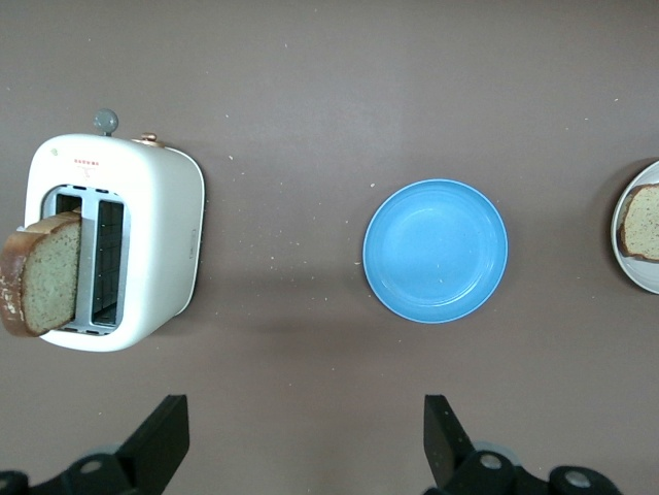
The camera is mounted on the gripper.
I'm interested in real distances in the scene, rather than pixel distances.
How far is the point at (50,154) away from the point at (2,351)? A rough figure will do. Don't use digits.
Thirty-seven centimetres
Range to the point at (301,72)? A rough figure will do. Don't use digits.
Fifty-three centimetres
How far away from the viewer does the point at (50,154) sit? A rough figure will do. Don't use digits.
Thirty-eight centimetres
